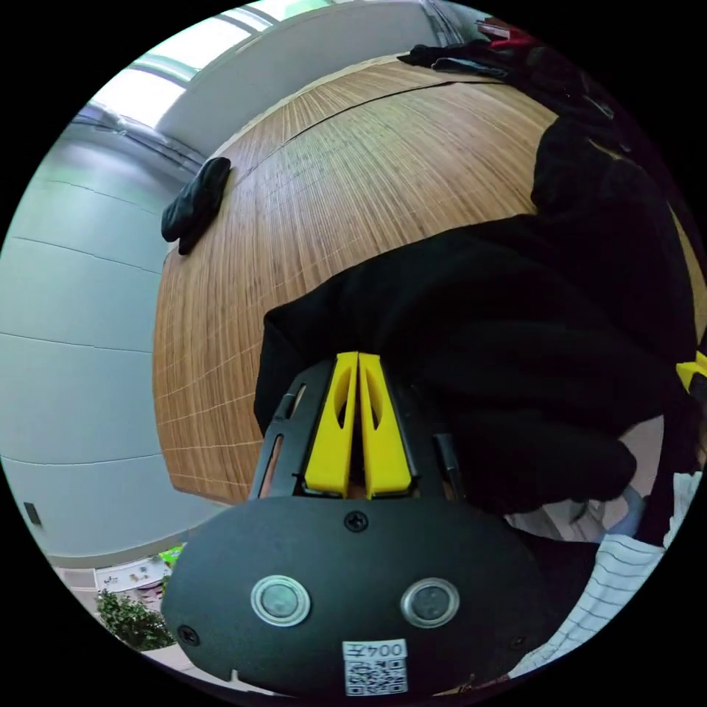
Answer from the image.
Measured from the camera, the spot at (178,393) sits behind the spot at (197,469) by 5.9cm.
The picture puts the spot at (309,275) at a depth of 30.5cm.
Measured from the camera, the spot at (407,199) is 25.5cm away.
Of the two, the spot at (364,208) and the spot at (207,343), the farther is the spot at (207,343).
